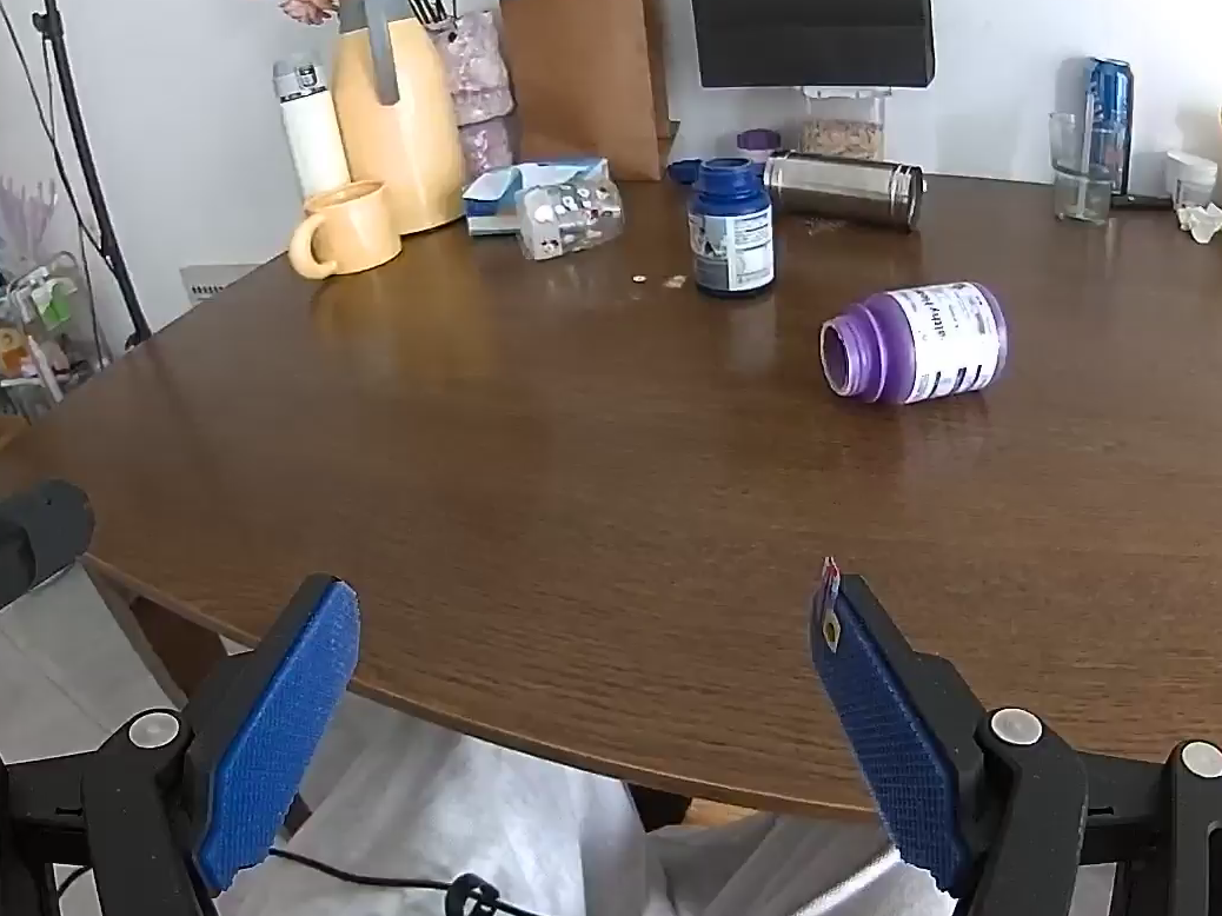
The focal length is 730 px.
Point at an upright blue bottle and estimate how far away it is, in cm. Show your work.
Position in the image: (732, 241)
Endpoints: (726, 157), (735, 297)
Size in pixels = √((735 - 726)² + (297 - 157)²) = 140 px
True size ≈ 10.4 cm
Depth = focal length × true size / size in pixels = 730 × 10.4 / 140 = 54.2 cm
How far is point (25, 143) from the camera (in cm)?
150.6
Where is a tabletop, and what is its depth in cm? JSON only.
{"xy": [550, 483], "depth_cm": 37.3}
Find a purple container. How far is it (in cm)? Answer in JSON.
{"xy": [917, 344], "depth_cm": 34.8}
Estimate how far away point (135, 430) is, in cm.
48.2
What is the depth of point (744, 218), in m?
0.501
